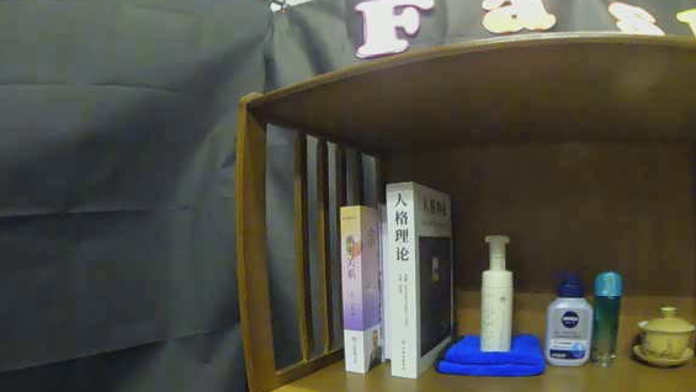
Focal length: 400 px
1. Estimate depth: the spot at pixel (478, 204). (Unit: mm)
roughly 639 mm
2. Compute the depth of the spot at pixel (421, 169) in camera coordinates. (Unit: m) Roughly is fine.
roughly 0.70 m
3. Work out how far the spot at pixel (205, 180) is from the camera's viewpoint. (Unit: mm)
roughly 1059 mm
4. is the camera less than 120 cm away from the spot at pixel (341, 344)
yes
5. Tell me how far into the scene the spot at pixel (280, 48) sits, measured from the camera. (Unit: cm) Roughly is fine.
roughly 135 cm
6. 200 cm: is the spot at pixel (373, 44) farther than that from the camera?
no
